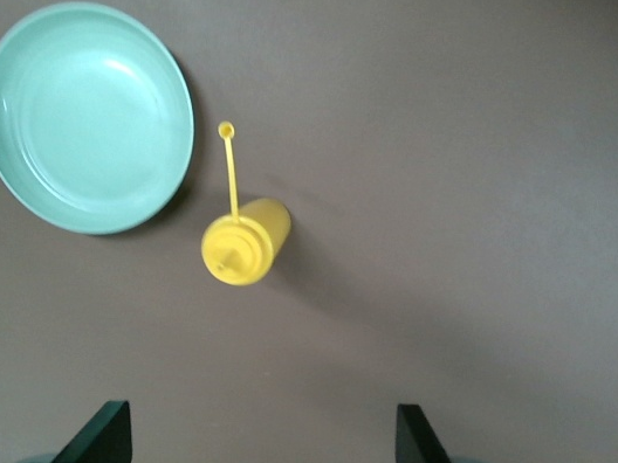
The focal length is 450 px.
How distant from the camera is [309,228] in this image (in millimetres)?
433

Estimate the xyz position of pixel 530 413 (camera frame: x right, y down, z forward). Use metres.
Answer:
(0.223, 0.184, 0.451)

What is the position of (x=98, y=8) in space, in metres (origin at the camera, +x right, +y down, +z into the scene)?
(-0.180, -0.190, 0.387)

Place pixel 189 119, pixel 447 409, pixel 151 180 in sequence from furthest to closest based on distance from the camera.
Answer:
pixel 447 409 → pixel 151 180 → pixel 189 119

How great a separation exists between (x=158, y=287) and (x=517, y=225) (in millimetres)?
352

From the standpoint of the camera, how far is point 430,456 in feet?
0.37

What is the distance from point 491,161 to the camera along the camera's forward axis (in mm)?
417

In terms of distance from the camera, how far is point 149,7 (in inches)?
16.20

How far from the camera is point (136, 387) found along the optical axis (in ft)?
1.54

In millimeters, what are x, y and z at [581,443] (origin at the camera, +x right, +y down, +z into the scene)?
(276, 216, 454)

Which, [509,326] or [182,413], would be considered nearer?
[509,326]

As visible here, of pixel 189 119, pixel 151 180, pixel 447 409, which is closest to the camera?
pixel 189 119

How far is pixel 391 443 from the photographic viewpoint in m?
0.46

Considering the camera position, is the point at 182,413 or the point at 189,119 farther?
the point at 182,413

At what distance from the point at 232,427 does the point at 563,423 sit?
0.34 meters

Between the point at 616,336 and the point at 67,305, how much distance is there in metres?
0.55

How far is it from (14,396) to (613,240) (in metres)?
0.63

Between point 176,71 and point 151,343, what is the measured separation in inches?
10.50

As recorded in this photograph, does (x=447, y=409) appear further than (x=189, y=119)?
Yes

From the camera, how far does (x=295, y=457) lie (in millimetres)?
471

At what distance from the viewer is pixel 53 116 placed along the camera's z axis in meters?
0.42

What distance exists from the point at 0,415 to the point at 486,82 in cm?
60.7

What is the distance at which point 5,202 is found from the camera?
446 mm
